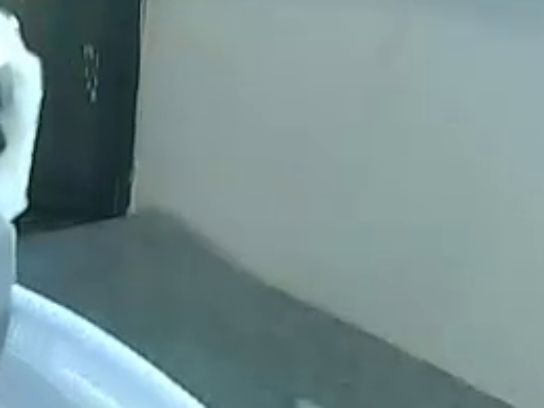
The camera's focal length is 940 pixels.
deeper object, point column 388, row 243 vs point column 134, row 114	point column 134, row 114
camera-nearest of point column 59, row 212 and point column 327, row 279	point column 327, row 279
straight-line distance point column 327, row 279 to point column 3, row 36 (cm)	52.4
depth reading for point column 214, row 204 (cm)	72.3
